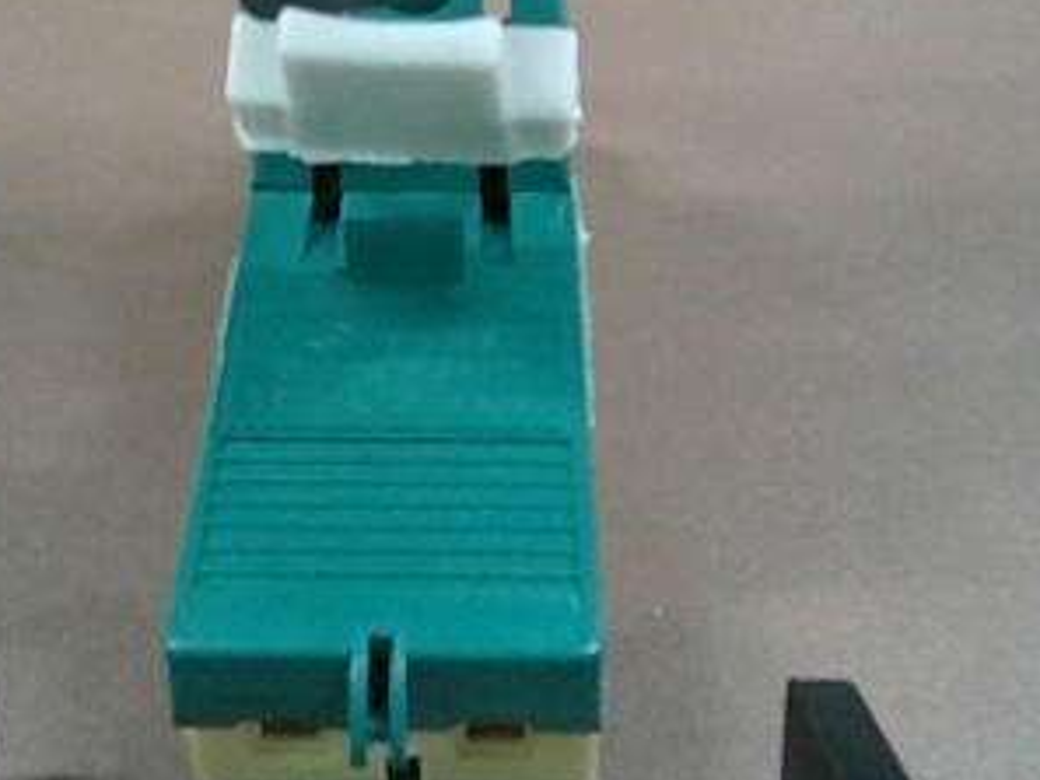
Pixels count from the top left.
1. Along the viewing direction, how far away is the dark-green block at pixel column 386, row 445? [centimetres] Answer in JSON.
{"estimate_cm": 15.0}
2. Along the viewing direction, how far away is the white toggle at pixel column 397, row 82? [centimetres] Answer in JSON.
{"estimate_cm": 16.2}
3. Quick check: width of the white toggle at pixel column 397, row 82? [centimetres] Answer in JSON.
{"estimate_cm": 1.8}
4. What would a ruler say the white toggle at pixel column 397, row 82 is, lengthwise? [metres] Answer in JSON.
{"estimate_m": 0.044}
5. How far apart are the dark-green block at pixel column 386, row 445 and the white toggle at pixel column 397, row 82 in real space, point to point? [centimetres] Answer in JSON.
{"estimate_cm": 4.3}
